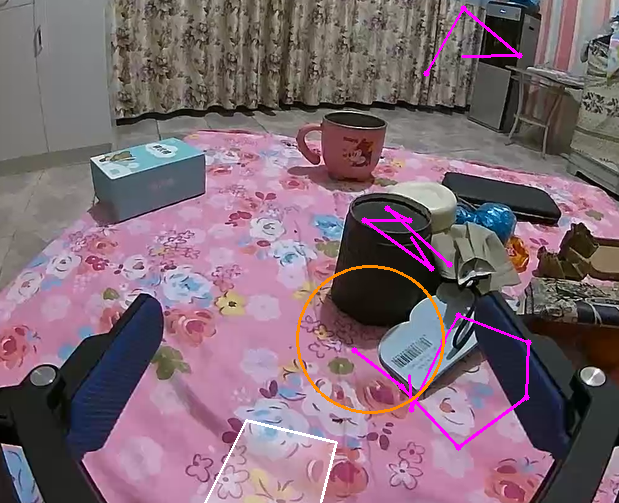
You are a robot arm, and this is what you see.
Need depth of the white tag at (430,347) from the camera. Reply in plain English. Maybe 22.2 centimetres.
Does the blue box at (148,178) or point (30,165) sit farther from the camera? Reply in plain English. Point (30,165) sits farther back.
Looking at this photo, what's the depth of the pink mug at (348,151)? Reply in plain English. The depth is 42.3 centimetres.
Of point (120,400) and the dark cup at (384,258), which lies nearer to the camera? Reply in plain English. Point (120,400) is nearer the lens.
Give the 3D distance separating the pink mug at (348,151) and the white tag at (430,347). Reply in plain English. About 26.9 centimetres apart.
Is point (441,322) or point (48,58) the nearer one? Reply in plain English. Point (441,322), by the look of it.
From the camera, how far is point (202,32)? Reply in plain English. Point (202,32) sits about 192.2 centimetres away.
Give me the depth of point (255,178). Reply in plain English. About 44.1 centimetres from the camera.
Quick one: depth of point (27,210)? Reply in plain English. About 115.7 centimetres from the camera.
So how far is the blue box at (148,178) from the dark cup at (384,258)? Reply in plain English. Close to 23.7 centimetres.
